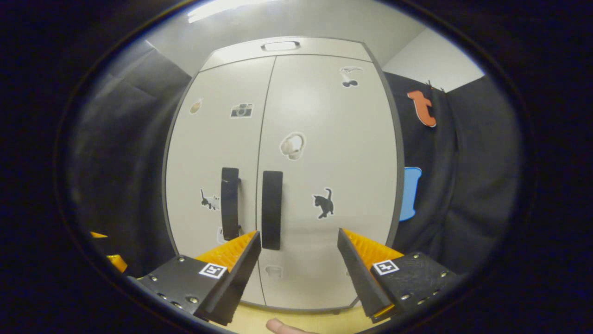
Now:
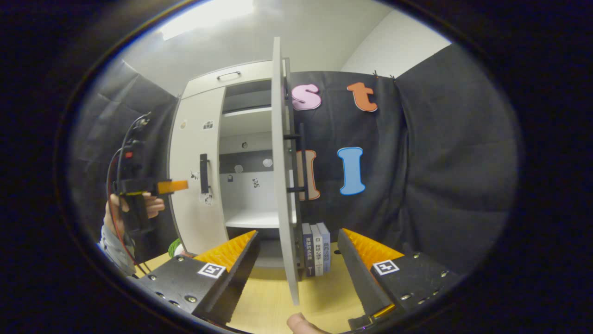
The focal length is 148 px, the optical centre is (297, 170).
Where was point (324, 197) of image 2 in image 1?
hidden
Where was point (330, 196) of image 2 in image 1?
hidden
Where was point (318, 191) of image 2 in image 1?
hidden
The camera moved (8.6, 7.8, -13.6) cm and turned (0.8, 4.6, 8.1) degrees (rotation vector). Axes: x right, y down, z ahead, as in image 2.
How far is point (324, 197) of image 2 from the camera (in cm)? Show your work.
Match in image 1: hidden, so can't triangulate
Depth by eye ≈ 82.1 cm
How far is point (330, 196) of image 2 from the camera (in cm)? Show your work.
Match in image 1: hidden, so can't triangulate
Depth by eye ≈ 82.2 cm
